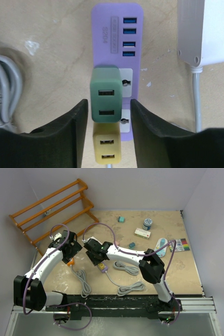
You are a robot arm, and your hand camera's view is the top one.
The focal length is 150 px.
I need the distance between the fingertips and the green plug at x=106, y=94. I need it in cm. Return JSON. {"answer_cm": 3.1}
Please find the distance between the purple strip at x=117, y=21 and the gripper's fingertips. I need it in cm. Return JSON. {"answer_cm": 7.7}
